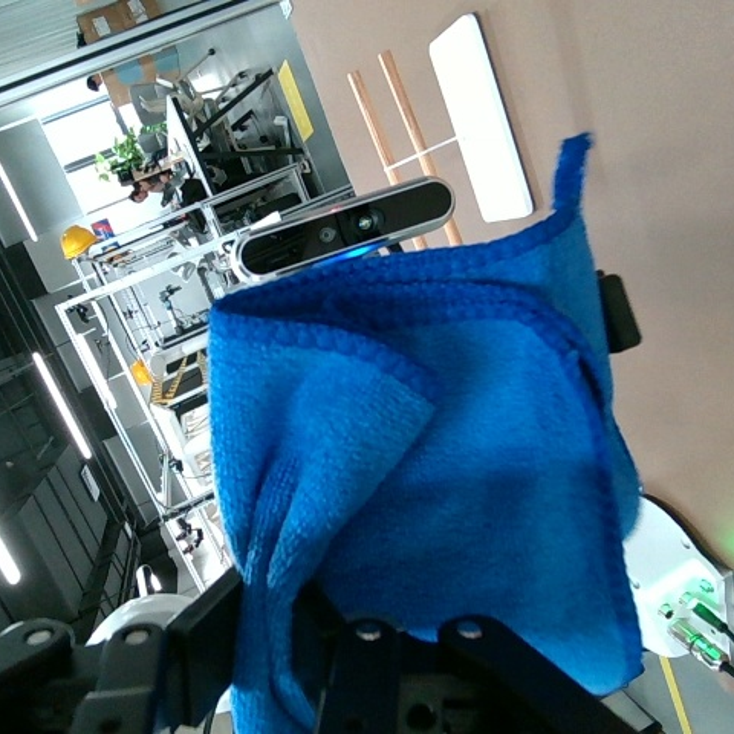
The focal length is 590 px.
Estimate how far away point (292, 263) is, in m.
0.23
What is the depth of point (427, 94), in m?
0.85
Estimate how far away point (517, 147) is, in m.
0.71
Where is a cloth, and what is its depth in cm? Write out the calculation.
Pixel: (421, 454)
Opposite edges: (216, 462), (610, 412)
Size in pixels = √((610 - 216)² + (462 - 412)²) = 397 px
Physical size ≈ 9.3 cm
Distance = focal length × physical size / size in pixels = 590 × 9.3 / 397 = 13.8 cm
